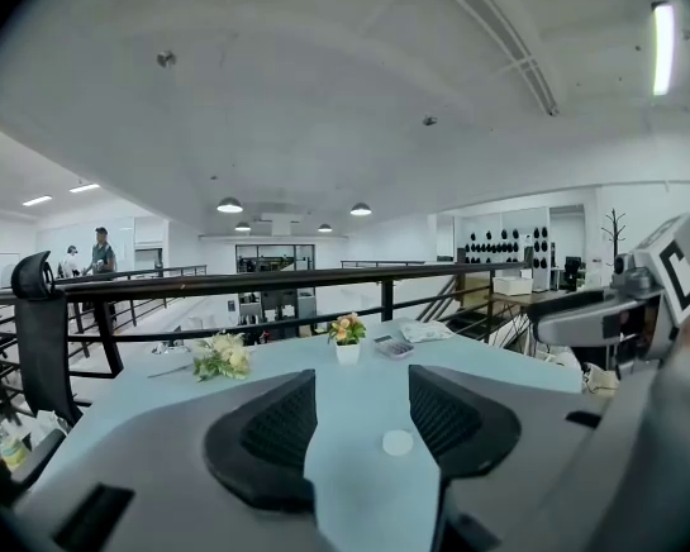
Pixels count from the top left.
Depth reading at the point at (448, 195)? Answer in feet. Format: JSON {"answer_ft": 11.2}
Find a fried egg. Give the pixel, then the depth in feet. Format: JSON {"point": null, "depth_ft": null}
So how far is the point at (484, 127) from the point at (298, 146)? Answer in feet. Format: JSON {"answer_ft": 11.8}
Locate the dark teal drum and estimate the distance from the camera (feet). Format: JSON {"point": null, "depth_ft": null}
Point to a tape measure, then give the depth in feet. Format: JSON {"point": [398, 442], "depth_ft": 0.8}
